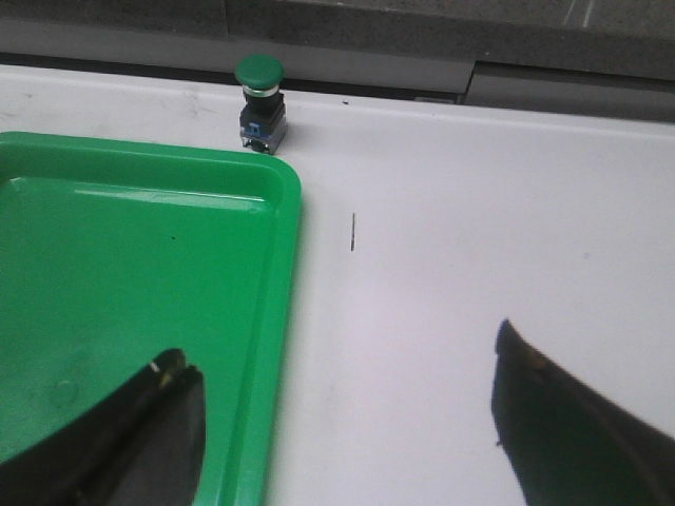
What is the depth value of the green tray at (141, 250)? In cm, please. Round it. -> 39 centimeters
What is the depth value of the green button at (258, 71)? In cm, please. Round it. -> 40 centimeters
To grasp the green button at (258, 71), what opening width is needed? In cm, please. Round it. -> 4 centimeters
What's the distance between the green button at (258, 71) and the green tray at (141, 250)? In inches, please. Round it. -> 6 inches
